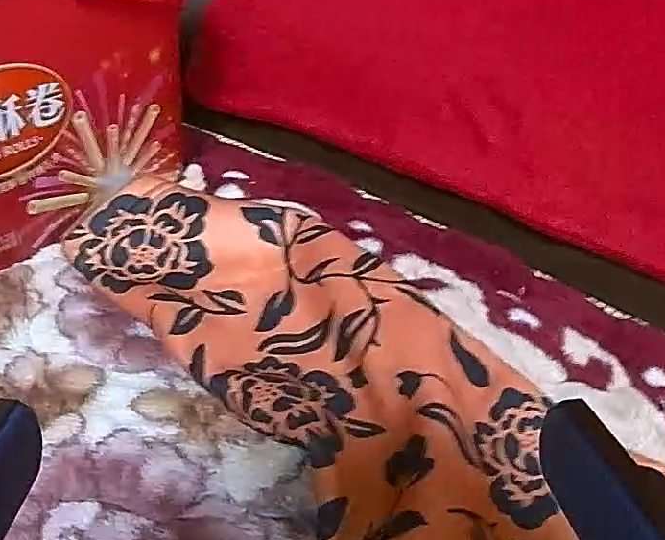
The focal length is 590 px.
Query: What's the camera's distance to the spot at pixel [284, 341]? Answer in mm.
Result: Around 281 millimeters.
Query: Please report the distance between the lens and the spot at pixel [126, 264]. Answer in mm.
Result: The spot at pixel [126, 264] sits about 312 millimeters away.
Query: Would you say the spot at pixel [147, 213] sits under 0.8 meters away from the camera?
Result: Yes
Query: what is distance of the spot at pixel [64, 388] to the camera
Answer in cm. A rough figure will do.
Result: Close to 26 centimeters.
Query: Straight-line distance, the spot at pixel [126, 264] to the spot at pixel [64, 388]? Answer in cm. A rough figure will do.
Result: It's about 8 centimeters.
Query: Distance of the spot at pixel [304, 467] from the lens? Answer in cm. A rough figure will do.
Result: I'd estimate 24 centimeters.
